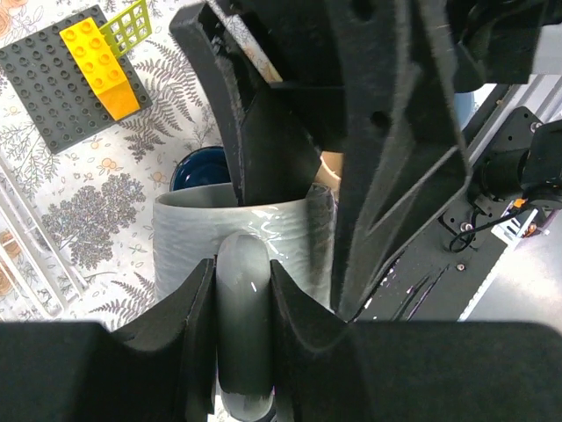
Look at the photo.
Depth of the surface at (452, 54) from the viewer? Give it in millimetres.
119 mm.
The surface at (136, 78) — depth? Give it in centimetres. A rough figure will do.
43 cm.
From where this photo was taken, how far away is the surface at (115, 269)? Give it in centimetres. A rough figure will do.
43 cm.
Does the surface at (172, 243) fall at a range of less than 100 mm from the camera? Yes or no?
No.
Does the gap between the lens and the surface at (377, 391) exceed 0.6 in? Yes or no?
Yes.
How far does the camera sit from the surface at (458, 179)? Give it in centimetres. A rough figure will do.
16 cm.
